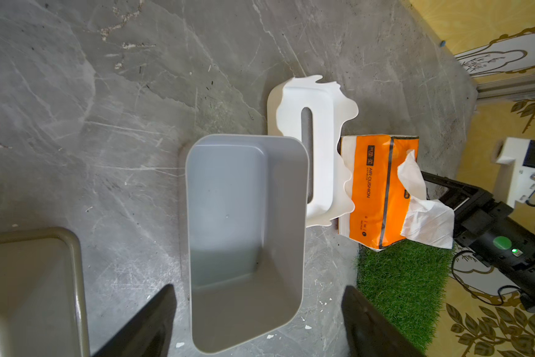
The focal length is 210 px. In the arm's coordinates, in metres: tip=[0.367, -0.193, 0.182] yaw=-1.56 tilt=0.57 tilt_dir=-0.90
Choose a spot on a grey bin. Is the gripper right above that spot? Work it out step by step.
Grey bin: at (246, 173)
Going straight down, the gripper lands at: (189, 207)
Offset right in the image ≈ 0.076 m
Offset up in the image ≈ 0.035 m
Image right, in the arm's axes = (cos(yaw), sin(yaw)) = (cos(-1.56), sin(-1.56)) = (0.011, -1.000)
Image up, in the arm's axes = (-sin(yaw), cos(yaw)) = (1.000, 0.011)
Move = offset right × image right + offset up × image up = 0.076 × (0.011, -1.000) + 0.035 × (1.000, 0.011) = (0.036, -0.076) m
Target = tip + move = (0.367, -0.193) + (0.036, -0.076) = (0.403, -0.269) m
Length of the move = √(0.036² + (-0.076)²) = 0.084 m
Lined up (within 0.02 m)? 0.084 ≥ 0.02, so no
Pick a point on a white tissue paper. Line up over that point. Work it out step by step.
White tissue paper: at (428, 227)
Going straight down, the gripper lands at: (189, 207)
Offset right in the image ≈ 0.313 m
Offset up in the image ≈ -0.040 m
Image right, in the arm's axes = (cos(yaw), sin(yaw)) = (cos(-1.56), sin(-1.56)) = (0.011, -1.000)
Image up, in the arm's axes = (-sin(yaw), cos(yaw)) = (1.000, 0.011)
Move = offset right × image right + offset up × image up = 0.313 × (0.011, -1.000) + (-0.040) × (1.000, 0.011) = (-0.037, -0.313) m
Target = tip + move = (0.367, -0.193) + (-0.037, -0.313) = (0.330, -0.506) m
Length of the move = √((-0.037)² + (-0.313)²) = 0.315 m
Lined up before the move (within 0.02 m)? 0.315 ≥ 0.02, so no
